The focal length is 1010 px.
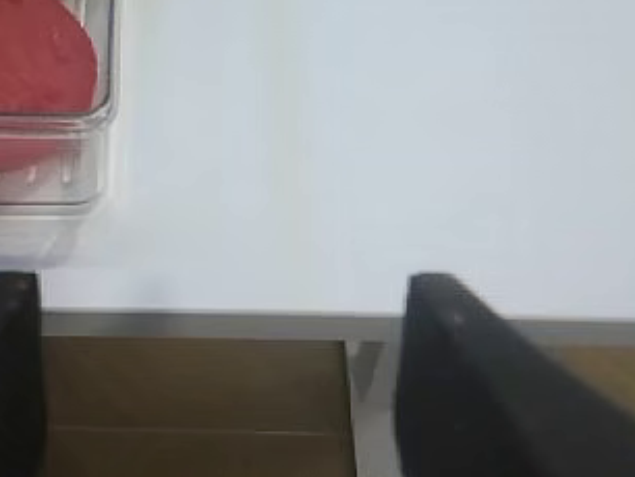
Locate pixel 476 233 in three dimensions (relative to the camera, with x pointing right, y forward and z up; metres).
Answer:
(0.048, 0.316, 0.002)

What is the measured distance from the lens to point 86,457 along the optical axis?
3.458 ft

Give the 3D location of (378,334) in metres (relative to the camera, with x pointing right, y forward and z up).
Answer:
(0.018, 0.306, -0.028)

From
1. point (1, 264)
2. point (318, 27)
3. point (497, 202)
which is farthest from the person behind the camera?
point (318, 27)

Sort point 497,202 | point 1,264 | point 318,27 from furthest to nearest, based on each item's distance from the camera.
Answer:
point 318,27, point 497,202, point 1,264

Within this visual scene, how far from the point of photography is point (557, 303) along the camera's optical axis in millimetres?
307

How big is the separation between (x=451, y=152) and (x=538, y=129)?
0.103 feet

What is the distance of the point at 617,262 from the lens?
1.038 ft

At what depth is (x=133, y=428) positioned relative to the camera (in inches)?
42.30

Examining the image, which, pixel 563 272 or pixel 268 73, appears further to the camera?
pixel 268 73

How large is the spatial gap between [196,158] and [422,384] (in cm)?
21.5

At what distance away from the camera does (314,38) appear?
1.147 ft

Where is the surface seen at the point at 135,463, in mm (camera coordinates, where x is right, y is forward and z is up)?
(-187, 1058, -230)

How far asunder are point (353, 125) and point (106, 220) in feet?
0.286

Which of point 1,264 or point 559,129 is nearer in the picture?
point 1,264

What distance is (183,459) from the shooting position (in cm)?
106.4

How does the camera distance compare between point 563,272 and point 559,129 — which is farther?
point 559,129

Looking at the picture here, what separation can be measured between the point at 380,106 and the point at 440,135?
2.2cm

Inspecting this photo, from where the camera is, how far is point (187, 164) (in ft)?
1.037

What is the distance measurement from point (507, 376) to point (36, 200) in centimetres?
22.9

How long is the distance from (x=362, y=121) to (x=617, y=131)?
0.084 m

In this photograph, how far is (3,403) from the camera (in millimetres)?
101

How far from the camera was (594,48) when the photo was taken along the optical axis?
1.184 feet
